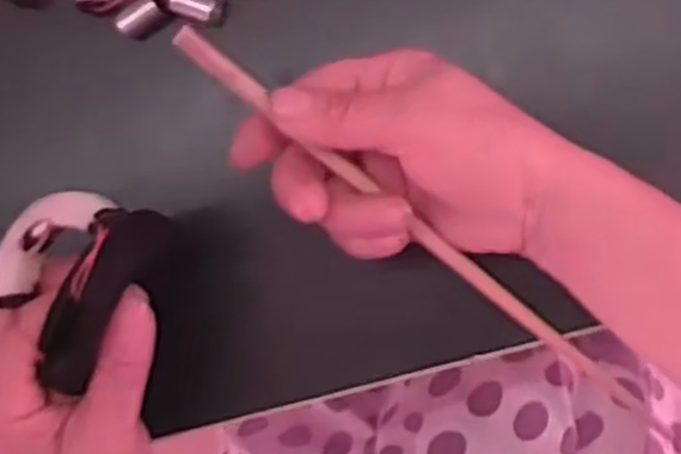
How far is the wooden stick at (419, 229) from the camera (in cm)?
36.2
